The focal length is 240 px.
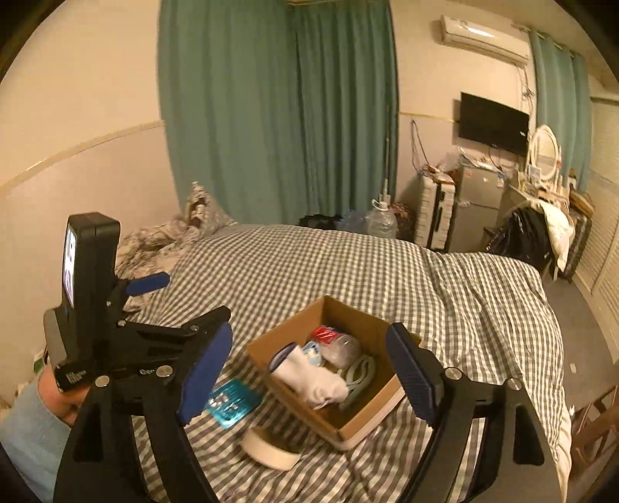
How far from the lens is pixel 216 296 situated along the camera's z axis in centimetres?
59.3

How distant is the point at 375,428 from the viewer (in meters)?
0.291

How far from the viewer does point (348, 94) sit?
6.081 feet

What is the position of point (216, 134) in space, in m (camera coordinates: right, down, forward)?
(-0.509, -0.678, 1.101)

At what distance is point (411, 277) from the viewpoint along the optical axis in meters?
0.612

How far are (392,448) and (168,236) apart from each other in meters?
0.881

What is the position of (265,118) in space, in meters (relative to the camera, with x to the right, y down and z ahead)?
(-0.322, -1.020, 1.499)

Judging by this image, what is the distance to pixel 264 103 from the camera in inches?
56.53

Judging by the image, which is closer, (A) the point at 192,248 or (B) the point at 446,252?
(A) the point at 192,248

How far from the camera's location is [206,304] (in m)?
0.551

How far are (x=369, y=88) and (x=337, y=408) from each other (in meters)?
2.391

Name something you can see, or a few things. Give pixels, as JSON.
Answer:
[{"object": "pale cable", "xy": [360, 373]}]

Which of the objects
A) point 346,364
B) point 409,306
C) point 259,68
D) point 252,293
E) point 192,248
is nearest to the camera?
point 346,364

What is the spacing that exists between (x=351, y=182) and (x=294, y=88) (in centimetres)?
112.7

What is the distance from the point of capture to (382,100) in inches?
70.55

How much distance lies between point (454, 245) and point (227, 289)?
73.66 inches

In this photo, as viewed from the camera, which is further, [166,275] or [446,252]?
[446,252]

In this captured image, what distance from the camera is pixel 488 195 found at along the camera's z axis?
1.483m
